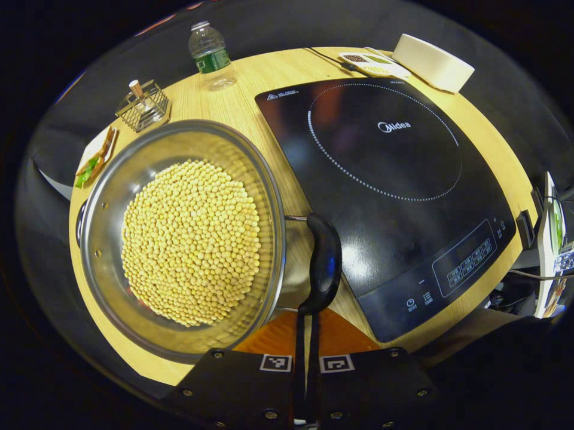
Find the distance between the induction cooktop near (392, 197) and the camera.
15.4 centimeters
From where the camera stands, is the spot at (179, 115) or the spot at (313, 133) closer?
the spot at (313, 133)
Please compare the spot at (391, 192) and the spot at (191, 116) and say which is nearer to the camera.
the spot at (391, 192)
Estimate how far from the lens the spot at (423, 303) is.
12.5 centimeters
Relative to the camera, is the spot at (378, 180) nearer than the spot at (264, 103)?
yes
